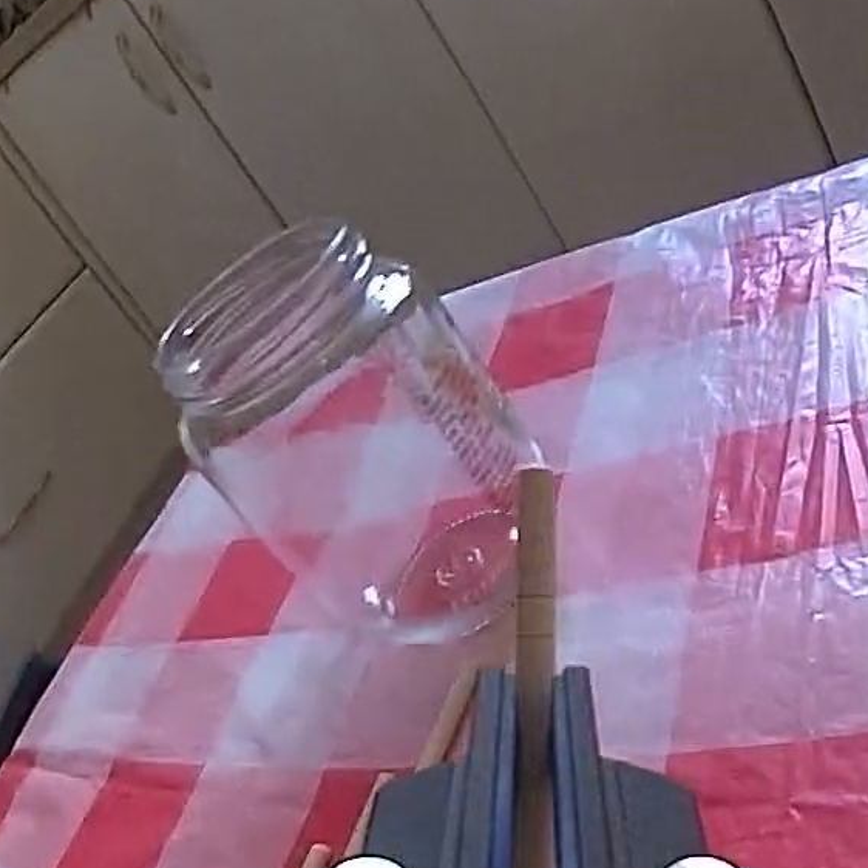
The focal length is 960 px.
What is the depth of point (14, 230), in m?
1.30
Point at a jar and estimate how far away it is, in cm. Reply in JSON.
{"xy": [335, 405], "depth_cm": 24.7}
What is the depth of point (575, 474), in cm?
31.9
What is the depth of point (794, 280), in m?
0.34
